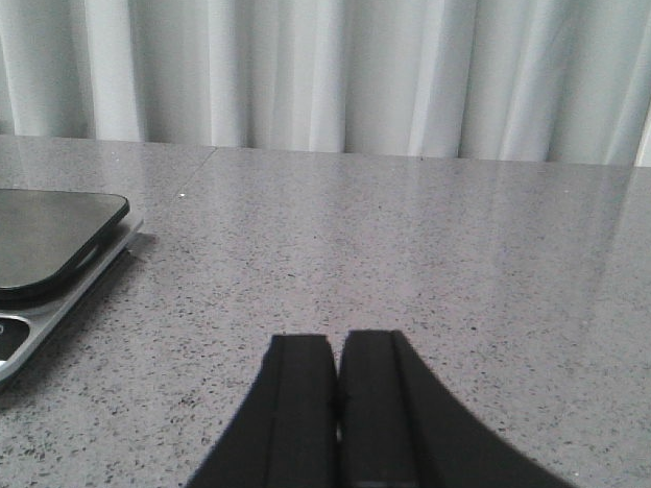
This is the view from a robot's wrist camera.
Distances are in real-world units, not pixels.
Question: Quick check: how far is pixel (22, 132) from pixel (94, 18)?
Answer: 18.4 centimeters

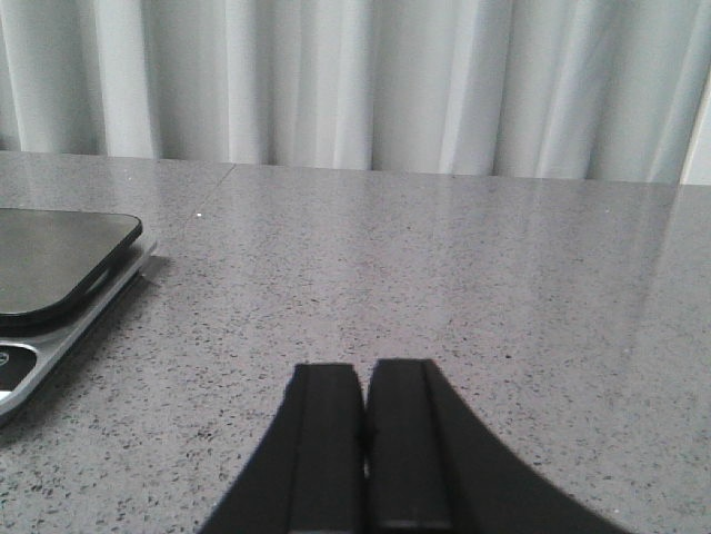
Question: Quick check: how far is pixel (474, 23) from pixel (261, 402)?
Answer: 53.7 centimeters

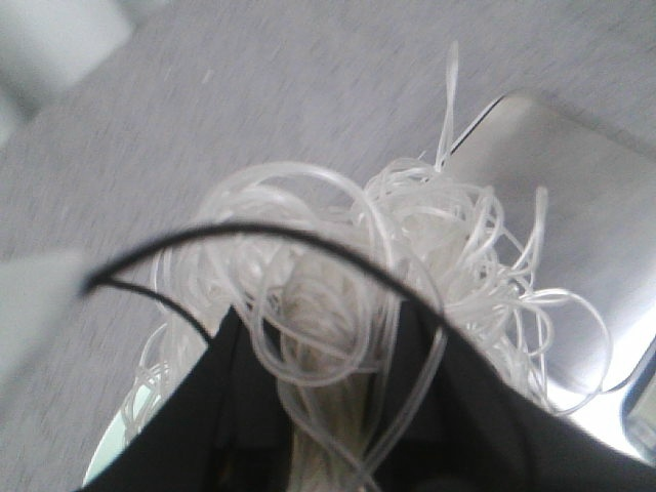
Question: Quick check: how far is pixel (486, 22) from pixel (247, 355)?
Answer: 40.3 centimeters

